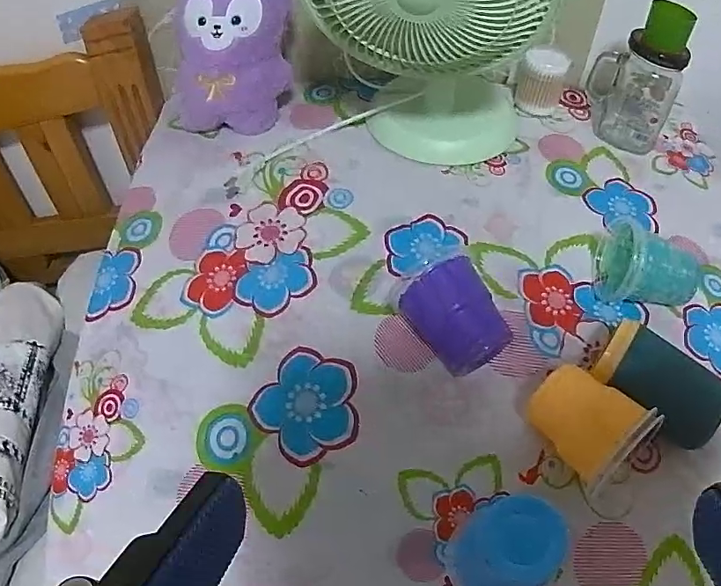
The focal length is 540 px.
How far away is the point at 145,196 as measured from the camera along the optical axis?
0.558m

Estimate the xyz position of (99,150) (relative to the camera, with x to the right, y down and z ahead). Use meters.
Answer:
(-0.400, -0.212, 0.731)

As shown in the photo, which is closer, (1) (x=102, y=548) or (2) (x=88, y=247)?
(1) (x=102, y=548)

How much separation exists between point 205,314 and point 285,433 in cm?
13.5

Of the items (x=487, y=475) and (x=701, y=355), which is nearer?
(x=487, y=475)

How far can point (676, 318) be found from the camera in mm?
439

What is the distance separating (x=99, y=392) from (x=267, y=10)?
0.408m

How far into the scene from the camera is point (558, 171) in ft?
1.827

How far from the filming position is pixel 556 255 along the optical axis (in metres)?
0.489

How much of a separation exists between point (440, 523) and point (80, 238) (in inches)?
29.36

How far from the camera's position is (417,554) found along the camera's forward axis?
340 millimetres

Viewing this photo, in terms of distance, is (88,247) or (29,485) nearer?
(29,485)

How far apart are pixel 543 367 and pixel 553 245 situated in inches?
5.40

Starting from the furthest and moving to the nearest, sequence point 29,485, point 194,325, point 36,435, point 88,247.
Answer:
point 88,247 → point 36,435 → point 29,485 → point 194,325

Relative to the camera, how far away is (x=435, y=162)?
56.5 cm

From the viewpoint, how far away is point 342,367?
16.90 inches

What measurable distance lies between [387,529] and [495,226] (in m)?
0.301

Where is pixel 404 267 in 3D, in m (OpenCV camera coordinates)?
(0.039, -0.022, 0.485)

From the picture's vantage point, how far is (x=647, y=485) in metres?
0.352

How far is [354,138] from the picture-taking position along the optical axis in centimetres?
59.4

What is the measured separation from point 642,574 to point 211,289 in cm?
42.6

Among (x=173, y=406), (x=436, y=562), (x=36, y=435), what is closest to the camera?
(x=436, y=562)

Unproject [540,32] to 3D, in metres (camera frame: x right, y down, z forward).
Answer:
(0.143, -0.224, 0.402)
